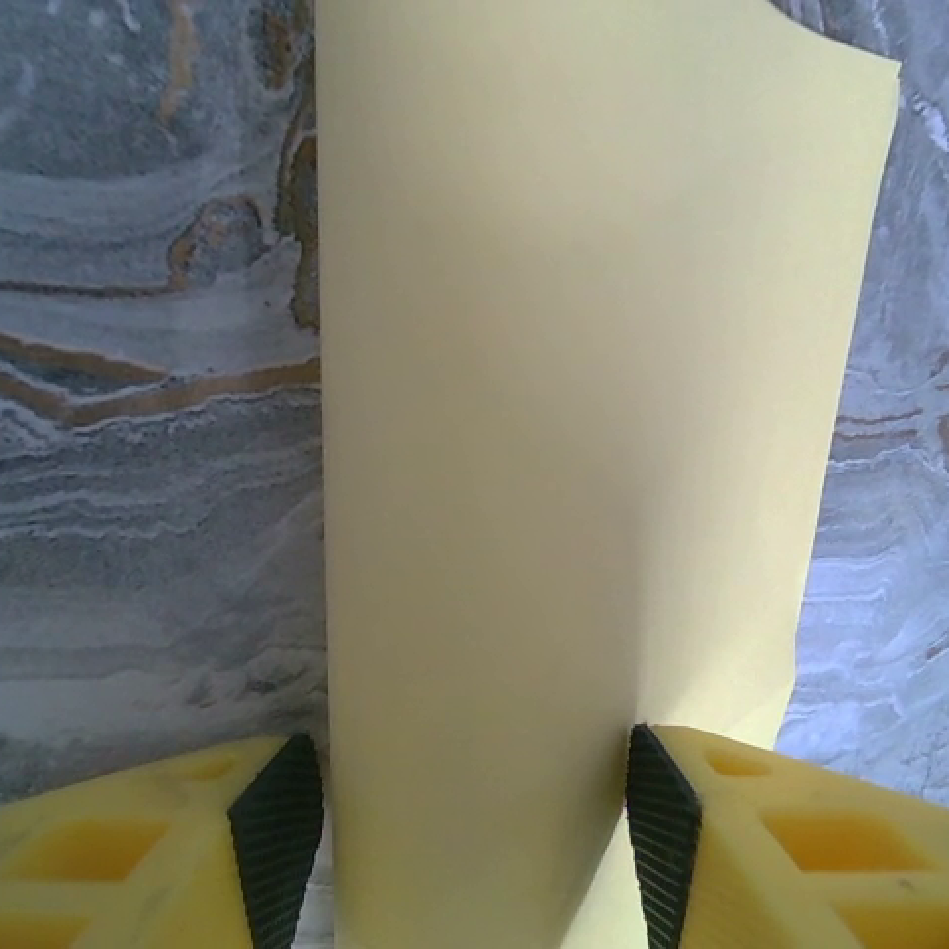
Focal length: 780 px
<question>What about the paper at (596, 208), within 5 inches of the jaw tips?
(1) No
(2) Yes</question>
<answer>(2)</answer>
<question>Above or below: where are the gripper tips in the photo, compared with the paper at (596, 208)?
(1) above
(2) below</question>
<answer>(2)</answer>
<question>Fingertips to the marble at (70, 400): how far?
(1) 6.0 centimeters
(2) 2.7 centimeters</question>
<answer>(1)</answer>
